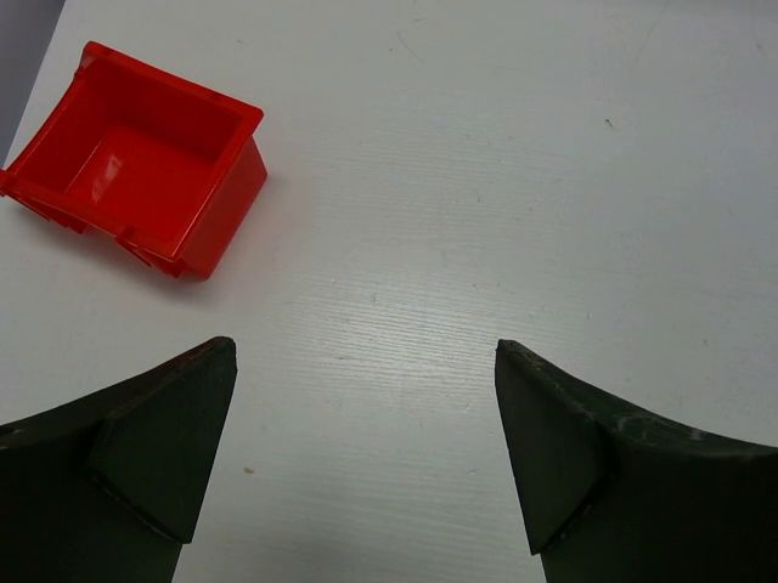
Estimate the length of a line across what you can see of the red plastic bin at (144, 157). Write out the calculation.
Physical size ≈ 16.4 cm
Opposite edges: (49, 116), (248, 207)
Size in the image = √((248 - 49)² + (207 - 116)²) = 219 px
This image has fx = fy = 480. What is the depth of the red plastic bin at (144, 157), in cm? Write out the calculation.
Distance = focal length × physical size / size in the image = 480 × 16.4 / 219 = 35.9 cm
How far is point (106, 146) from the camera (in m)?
0.40
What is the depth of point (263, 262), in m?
0.38
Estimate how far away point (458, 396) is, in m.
0.35
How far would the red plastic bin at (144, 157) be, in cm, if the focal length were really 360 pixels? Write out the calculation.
Distance = focal length × physical size / size in the image = 360 × 16.4 / 219 = 27.0 cm
